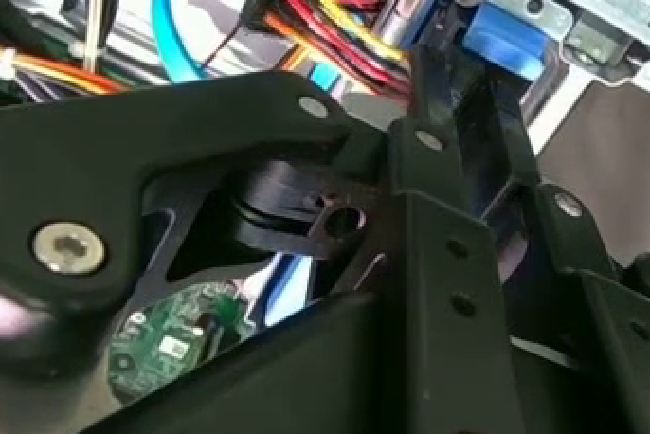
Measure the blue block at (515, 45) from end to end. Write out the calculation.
Actual size ≈ 1.6 cm
Opposite edges: (471, 22), (543, 61)
Apparent size = √((543 - 471)² + (61 - 22)²) = 82 px
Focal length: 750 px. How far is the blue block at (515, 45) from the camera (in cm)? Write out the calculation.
Depth = focal length · actual size / apparent size = 750 · 1.6 / 82 = 14.6 cm
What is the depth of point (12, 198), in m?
0.07
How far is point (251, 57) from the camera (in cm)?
32.4
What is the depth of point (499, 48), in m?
0.15
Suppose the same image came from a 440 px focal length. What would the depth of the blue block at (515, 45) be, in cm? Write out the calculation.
Depth = focal length · actual size / apparent size = 440 · 1.6 / 82 = 8.6 cm
